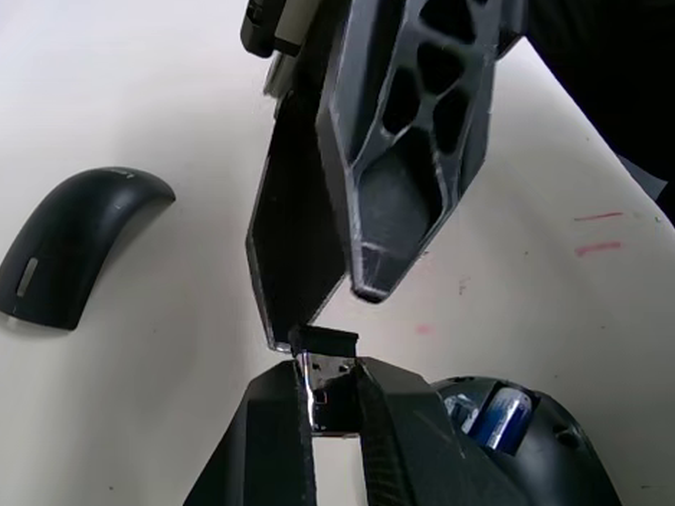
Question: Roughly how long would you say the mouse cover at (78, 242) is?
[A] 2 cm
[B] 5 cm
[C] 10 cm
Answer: [C]

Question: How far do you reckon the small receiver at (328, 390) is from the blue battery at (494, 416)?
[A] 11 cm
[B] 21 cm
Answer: [A]

